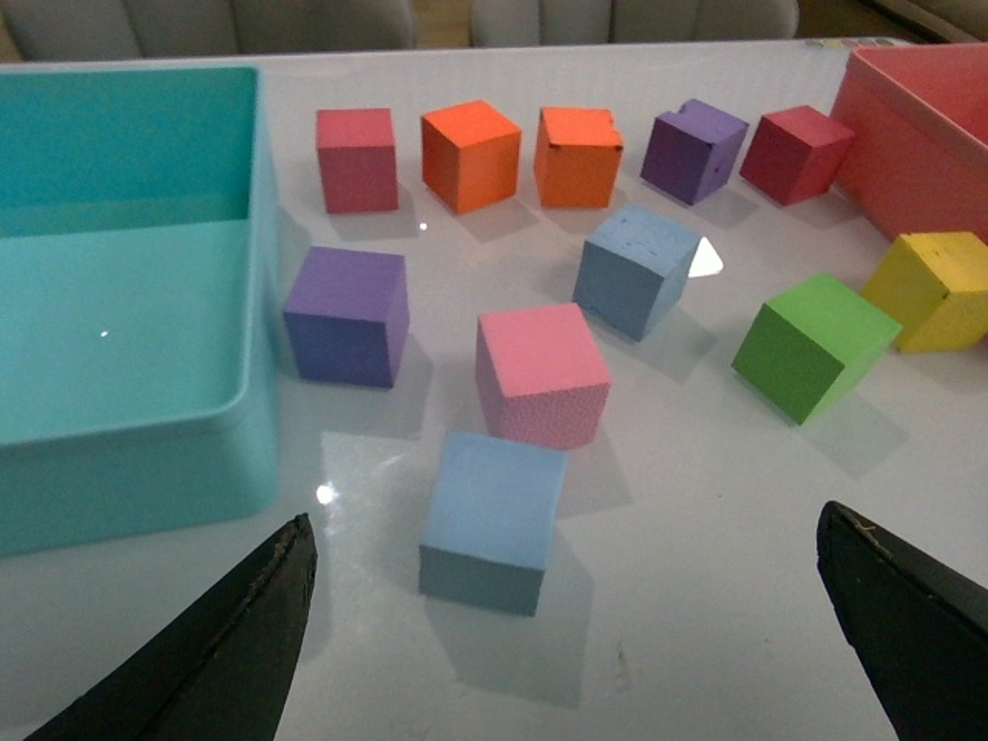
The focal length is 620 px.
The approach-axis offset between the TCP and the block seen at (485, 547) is 112 mm.
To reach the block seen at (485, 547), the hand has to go left.
